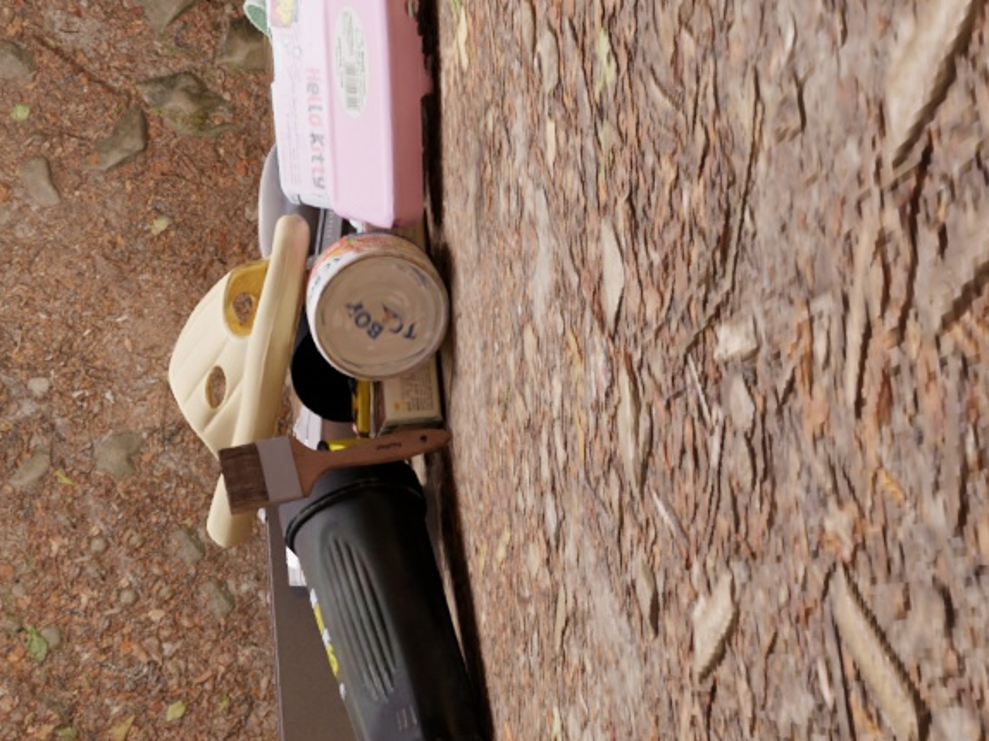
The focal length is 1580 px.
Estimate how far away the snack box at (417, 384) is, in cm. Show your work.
Edges: (396, 228), (407, 429)
True size parallel to the image plane ≈ 13.8 cm
Size in pixels = √((407 - 396)² + (429 - 228)²) = 201 px
Distance = focal length · true size / size in pixels = 1580 · 13.8 / 201 = 108.5 cm
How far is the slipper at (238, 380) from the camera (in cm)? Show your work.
Edges: (281, 217), (227, 547)
True size parallel to the image plane ≈ 22.3 cm
Size in pixels = √((281 - 227)² + (547 - 217)²) = 334 px
Distance = focal length · true size / size in pixels = 1580 · 22.3 / 334 = 105.5 cm
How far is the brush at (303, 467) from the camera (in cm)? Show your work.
Edges: (224, 483), (449, 432)
True size parallel to the image plane ≈ 14.2 cm
Size in pixels = √((449 - 224)² + (483 - 432)²) = 231 px
Distance = focal length · true size / size in pixels = 1580 · 14.2 / 231 = 97.1 cm
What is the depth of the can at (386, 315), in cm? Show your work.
Edges: (377, 231), (377, 381)
True size parallel to the image plane ≈ 9.1 cm
Size in pixels = 381 - 231 = 150 px
Distance = focal length · true size / size in pixels = 1580 · 9.1 / 150 = 95.9 cm
